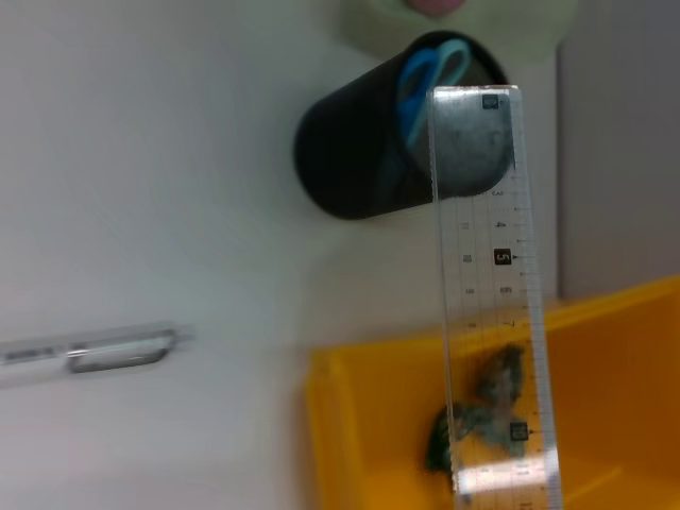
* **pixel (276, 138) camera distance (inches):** 15.0
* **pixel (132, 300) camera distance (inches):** 12.9
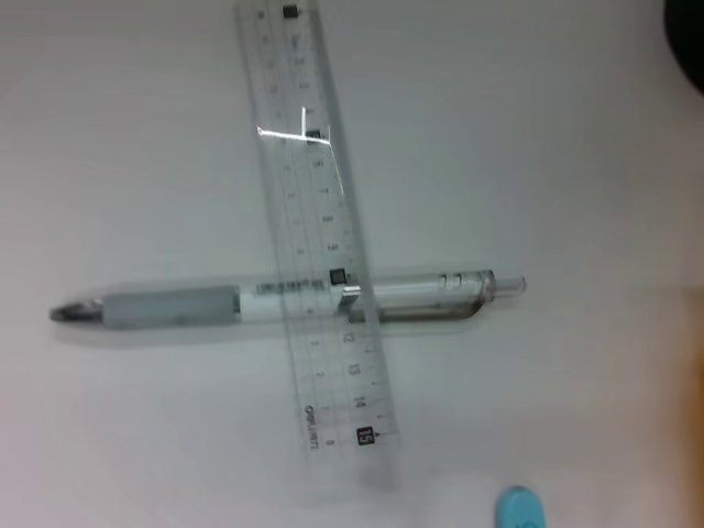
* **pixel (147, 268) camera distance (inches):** 8.3
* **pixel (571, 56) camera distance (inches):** 9.8
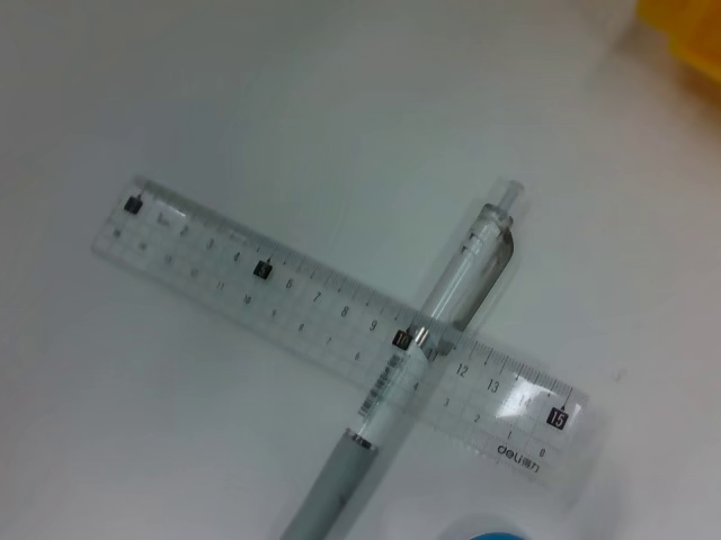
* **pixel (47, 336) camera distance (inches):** 8.6
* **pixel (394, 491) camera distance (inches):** 8.1
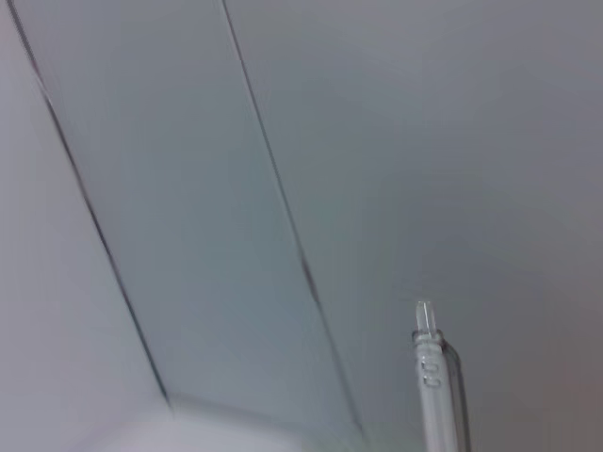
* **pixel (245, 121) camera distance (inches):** 21.7
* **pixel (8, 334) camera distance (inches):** 30.3
